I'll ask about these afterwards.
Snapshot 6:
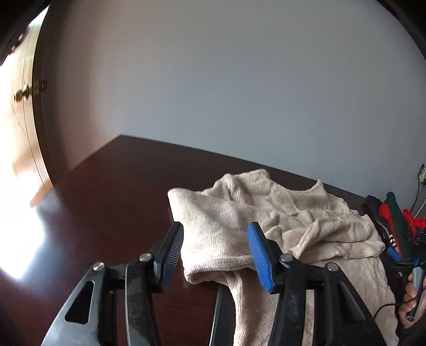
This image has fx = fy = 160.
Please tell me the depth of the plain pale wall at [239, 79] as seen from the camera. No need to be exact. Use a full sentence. Relative to the camera, the plain pale wall at [239, 79] sits at a depth of 0.35 meters.
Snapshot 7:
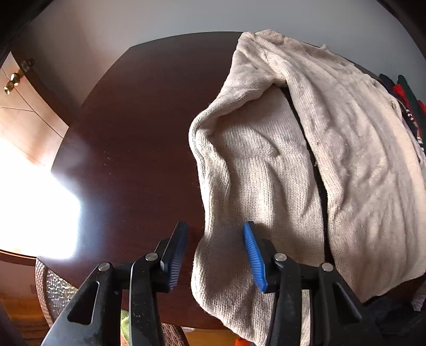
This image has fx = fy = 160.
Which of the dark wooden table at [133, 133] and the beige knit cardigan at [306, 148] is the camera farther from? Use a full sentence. Of the two, the dark wooden table at [133, 133] and the beige knit cardigan at [306, 148], the farther is the dark wooden table.
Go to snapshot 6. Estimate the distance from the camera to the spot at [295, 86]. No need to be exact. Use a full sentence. The camera sees the spot at [295, 86] at a depth of 0.33 meters.
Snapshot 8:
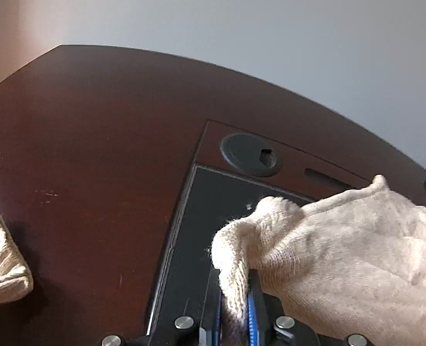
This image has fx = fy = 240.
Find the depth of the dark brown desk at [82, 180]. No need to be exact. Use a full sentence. The scene depth at the dark brown desk at [82, 180] is 0.17 meters.
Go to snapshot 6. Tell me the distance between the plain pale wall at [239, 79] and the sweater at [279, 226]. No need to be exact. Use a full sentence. The direct distance between the plain pale wall at [239, 79] and the sweater at [279, 226] works out to 0.34 meters.
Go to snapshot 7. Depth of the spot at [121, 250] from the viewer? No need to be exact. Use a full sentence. Measured from the camera, the spot at [121, 250] is 0.13 meters away.
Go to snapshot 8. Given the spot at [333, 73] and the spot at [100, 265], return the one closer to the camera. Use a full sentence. Of the spot at [333, 73] and the spot at [100, 265], the lower depth value goes to the spot at [100, 265].
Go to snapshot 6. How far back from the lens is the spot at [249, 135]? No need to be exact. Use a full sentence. The depth of the spot at [249, 135] is 0.42 meters.
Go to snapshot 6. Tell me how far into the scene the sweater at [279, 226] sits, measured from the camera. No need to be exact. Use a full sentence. Relative to the camera, the sweater at [279, 226] sits at a depth of 0.22 meters.
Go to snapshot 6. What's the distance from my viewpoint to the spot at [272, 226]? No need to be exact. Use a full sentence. The camera's distance to the spot at [272, 226] comes out to 0.23 meters.
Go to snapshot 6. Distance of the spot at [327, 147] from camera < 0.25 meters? no
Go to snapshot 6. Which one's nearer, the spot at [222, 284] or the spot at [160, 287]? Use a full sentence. Depth-wise, of the spot at [222, 284] and the spot at [160, 287], the nearer is the spot at [160, 287].
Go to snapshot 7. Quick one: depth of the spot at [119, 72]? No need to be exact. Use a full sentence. Judging by eye, the spot at [119, 72] is 0.27 meters from the camera.
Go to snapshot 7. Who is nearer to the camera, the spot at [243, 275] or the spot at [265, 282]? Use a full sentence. In the depth comparison of the spot at [243, 275] and the spot at [265, 282], the closer one is the spot at [265, 282].
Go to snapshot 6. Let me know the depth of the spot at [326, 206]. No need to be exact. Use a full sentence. Relative to the camera, the spot at [326, 206] sits at a depth of 0.31 meters.
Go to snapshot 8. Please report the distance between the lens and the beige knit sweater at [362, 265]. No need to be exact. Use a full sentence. Measured from the camera, the beige knit sweater at [362, 265] is 0.16 meters away.
